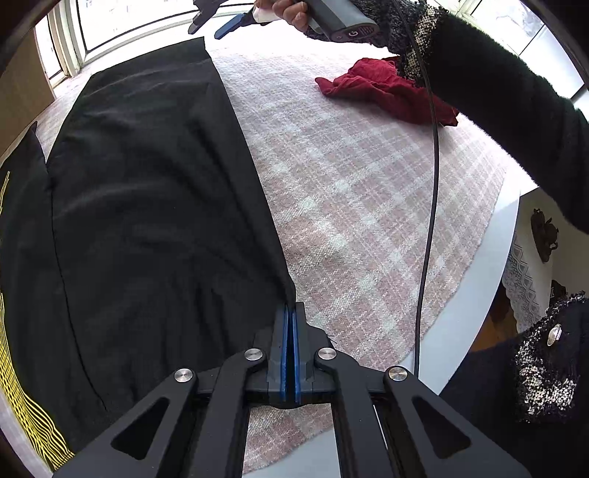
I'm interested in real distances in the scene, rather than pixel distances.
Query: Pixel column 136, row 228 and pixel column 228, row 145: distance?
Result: 0.10 m
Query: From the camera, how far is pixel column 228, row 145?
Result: 0.17 m
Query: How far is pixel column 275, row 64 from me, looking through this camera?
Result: 0.26 m
